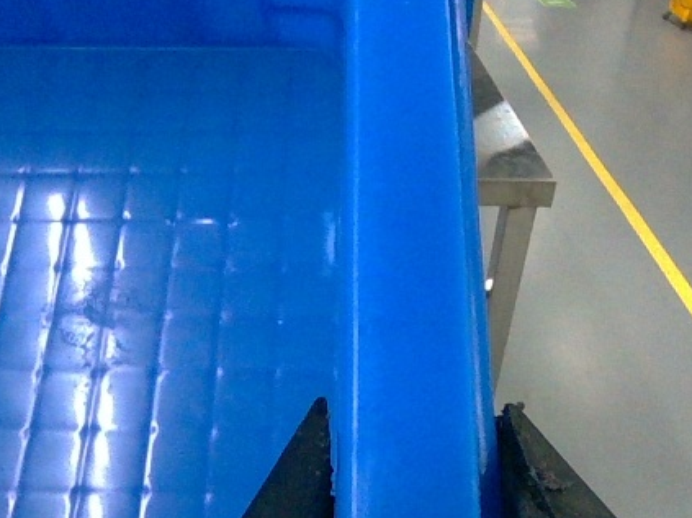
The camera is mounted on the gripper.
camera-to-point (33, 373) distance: 9.2 inches.
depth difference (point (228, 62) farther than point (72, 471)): 2.7 inches.
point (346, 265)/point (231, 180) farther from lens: Point (231, 180).
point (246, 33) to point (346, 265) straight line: 9.2 inches.
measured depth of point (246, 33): 11.4 inches.
